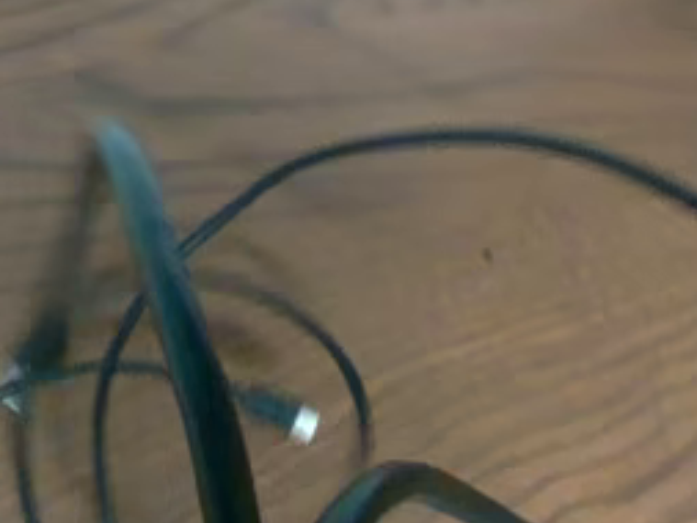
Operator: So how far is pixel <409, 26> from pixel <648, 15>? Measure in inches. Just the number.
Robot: 5.7
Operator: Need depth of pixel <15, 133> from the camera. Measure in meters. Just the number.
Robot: 0.363
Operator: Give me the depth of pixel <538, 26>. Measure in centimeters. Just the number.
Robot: 48.5
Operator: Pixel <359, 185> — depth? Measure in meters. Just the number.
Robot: 0.410
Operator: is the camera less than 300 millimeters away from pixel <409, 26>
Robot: No.
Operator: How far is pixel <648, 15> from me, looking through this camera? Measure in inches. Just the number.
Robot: 20.3
